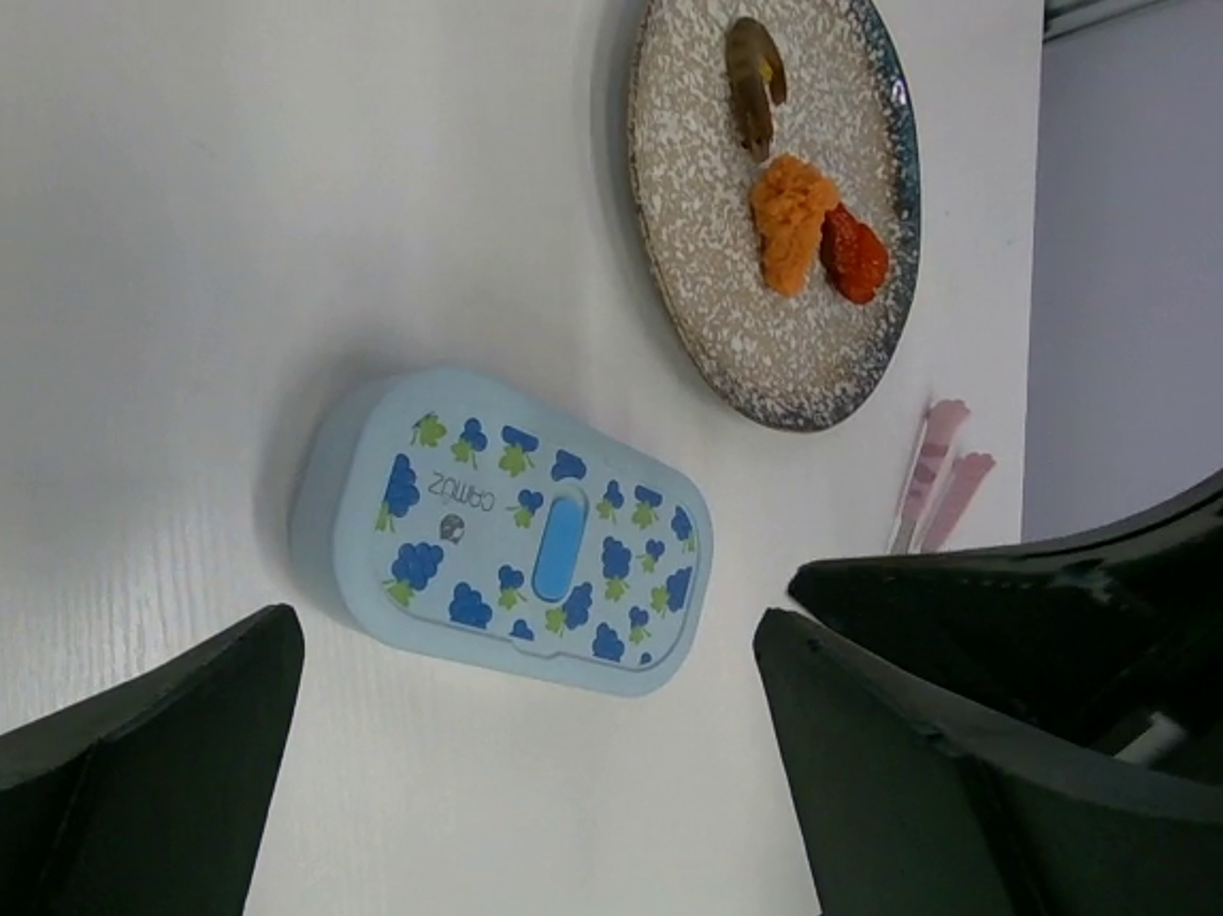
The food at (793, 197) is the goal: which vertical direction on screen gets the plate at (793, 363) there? up
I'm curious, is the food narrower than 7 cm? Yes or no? Yes.
